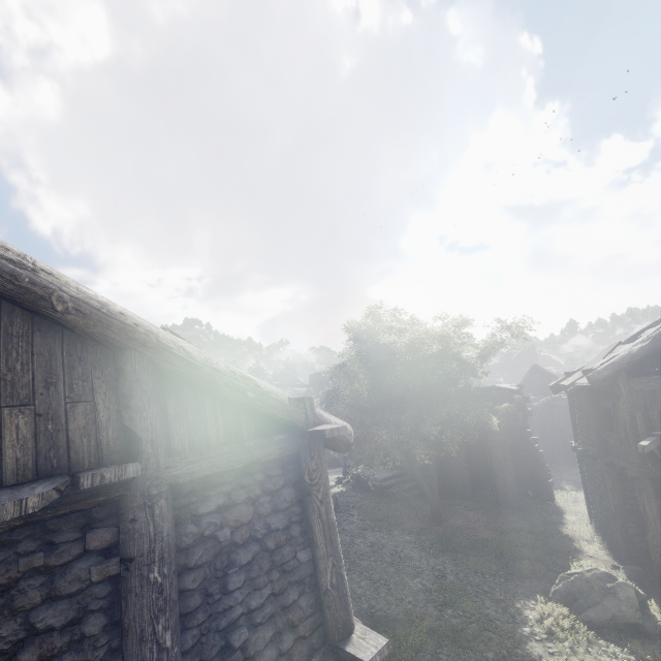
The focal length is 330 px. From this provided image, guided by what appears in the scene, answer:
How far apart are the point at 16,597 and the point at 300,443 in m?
3.23

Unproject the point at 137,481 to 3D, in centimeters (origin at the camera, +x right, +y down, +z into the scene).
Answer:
(-204, 160, 350)

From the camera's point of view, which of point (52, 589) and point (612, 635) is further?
point (612, 635)

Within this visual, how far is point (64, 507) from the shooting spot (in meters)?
3.10

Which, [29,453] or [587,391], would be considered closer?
[29,453]

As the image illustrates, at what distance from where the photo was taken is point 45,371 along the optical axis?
3.34 metres

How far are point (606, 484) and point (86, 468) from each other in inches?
667

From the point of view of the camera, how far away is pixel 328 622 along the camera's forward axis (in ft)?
15.3

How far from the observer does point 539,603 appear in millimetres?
10094

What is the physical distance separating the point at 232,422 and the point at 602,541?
17.1 metres

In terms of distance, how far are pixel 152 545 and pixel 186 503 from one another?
531 millimetres

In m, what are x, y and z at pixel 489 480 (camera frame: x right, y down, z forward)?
(10.95, 10.38, 22.83)

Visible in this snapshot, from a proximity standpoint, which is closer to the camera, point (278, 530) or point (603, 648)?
point (278, 530)

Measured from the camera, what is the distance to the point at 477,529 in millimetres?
15742

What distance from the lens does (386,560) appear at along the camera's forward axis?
13.0 meters

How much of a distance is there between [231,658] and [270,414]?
8.90 ft

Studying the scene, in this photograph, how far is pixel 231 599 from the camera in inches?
155

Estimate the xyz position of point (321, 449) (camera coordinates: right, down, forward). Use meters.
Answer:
(-0.14, 1.90, 5.27)

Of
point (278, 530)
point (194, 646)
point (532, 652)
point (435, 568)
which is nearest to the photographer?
point (194, 646)

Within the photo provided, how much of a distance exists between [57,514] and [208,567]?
1.73 m

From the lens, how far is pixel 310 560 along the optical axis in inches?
190

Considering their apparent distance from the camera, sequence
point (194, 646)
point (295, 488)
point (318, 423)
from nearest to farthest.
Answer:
point (194, 646) → point (295, 488) → point (318, 423)

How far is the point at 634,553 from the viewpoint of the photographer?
40.0 ft
